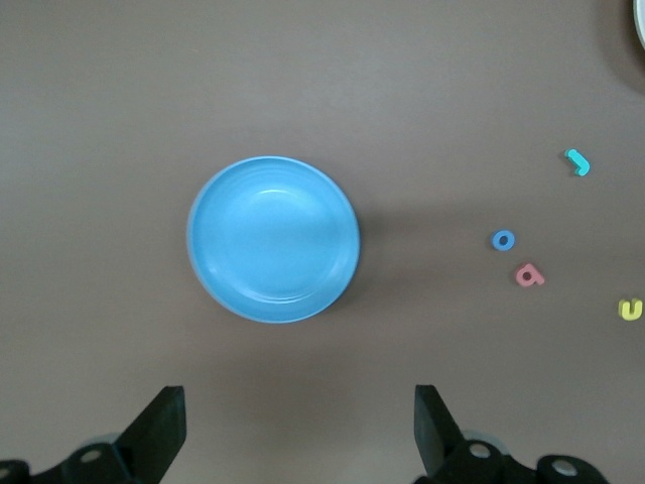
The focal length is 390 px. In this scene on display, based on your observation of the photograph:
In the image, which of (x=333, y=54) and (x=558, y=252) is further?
(x=558, y=252)

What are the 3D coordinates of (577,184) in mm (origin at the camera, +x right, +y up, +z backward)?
(288, 71, -442)

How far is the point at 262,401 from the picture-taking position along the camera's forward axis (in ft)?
1.708

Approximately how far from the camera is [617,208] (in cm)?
44.7

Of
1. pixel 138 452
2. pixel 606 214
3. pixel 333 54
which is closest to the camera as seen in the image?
pixel 138 452

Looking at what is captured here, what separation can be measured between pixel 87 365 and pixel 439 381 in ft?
1.536

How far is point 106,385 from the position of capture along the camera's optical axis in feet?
1.721

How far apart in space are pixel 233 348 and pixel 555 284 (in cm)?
40.9

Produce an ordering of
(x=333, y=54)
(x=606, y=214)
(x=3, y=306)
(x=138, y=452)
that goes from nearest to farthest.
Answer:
1. (x=138, y=452)
2. (x=333, y=54)
3. (x=606, y=214)
4. (x=3, y=306)

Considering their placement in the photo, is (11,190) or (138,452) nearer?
(138,452)

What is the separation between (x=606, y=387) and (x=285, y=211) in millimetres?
466

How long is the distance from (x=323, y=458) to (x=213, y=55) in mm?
527

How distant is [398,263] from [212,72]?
11.98 inches

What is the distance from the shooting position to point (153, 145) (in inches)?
17.69

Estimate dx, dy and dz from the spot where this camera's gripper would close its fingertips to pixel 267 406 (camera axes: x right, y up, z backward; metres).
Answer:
(-0.067, -0.153, -0.358)

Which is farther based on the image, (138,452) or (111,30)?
(111,30)

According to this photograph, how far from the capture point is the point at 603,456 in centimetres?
52.1

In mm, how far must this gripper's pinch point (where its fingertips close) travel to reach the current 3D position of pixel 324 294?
301

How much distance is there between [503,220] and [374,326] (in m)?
0.200

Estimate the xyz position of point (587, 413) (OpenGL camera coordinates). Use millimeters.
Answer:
(343, -220, -508)

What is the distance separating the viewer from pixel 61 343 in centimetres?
51.3

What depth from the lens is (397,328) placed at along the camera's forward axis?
1.608 ft

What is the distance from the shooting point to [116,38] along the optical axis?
42.3 cm

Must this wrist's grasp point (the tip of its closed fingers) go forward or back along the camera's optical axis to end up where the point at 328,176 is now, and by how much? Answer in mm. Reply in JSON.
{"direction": "forward", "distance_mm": 286}

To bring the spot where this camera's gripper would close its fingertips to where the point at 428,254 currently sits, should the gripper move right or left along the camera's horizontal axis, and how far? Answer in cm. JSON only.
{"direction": "right", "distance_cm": 13.4}

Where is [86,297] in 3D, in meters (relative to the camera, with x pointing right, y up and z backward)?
(-0.307, -0.066, -0.497)

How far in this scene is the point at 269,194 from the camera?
1.482 feet
